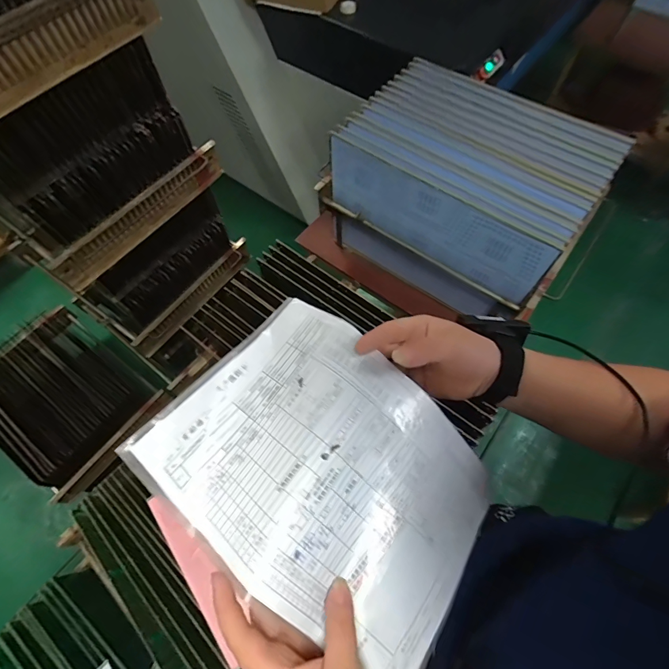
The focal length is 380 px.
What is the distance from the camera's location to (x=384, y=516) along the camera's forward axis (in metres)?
0.316

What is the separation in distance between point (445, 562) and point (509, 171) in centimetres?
69.6

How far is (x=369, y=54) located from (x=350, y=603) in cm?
126.0

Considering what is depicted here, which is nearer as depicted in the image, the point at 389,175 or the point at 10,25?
the point at 10,25

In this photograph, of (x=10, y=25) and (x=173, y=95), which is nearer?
(x=10, y=25)

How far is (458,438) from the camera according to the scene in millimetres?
365

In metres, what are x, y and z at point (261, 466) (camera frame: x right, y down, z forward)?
(-0.060, 0.107, 0.314)

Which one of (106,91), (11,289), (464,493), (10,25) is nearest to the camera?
(464,493)

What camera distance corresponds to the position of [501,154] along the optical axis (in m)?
0.764

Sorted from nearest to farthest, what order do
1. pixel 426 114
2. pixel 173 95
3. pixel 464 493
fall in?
1. pixel 464 493
2. pixel 426 114
3. pixel 173 95

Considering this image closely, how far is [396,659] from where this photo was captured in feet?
0.948

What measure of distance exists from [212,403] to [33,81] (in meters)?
0.573

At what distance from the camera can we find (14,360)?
4.003ft

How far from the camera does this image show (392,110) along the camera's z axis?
0.861 m

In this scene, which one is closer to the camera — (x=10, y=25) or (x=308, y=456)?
(x=308, y=456)

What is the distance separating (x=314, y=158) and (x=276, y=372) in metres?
1.460

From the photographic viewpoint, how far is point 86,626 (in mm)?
868

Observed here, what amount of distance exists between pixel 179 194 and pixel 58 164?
0.252 m

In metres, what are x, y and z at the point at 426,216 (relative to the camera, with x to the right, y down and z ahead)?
(0.193, -0.247, 0.801)

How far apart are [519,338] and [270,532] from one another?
28.8cm

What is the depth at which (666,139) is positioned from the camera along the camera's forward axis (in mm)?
1551

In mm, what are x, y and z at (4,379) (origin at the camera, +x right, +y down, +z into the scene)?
(-1016, 139, 1182)

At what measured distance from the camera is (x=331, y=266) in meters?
1.102
